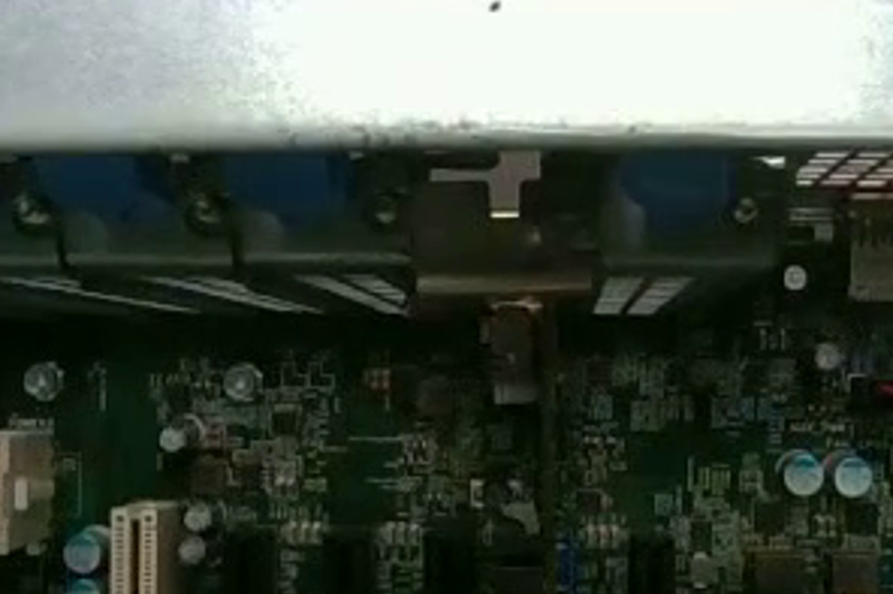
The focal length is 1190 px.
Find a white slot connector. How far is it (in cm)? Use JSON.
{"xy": [10, 471], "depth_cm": 22.4}
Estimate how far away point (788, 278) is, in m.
0.232
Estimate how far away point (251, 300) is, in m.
0.201
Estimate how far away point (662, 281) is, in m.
0.160
